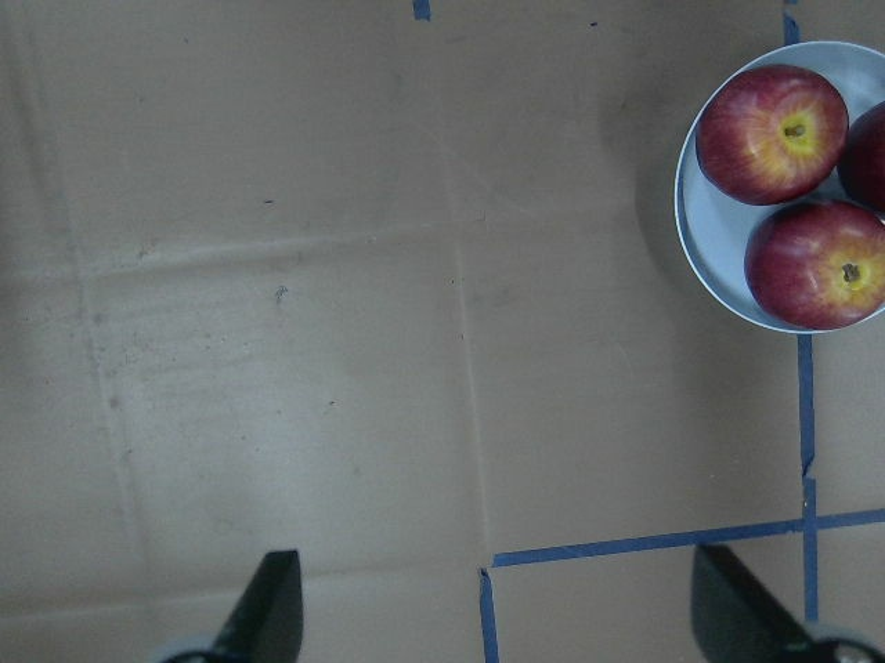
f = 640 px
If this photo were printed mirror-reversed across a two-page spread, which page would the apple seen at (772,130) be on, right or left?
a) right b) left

b

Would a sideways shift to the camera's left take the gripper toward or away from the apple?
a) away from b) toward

a

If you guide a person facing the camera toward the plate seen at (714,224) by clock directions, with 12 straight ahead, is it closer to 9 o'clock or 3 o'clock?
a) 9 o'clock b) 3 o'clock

a

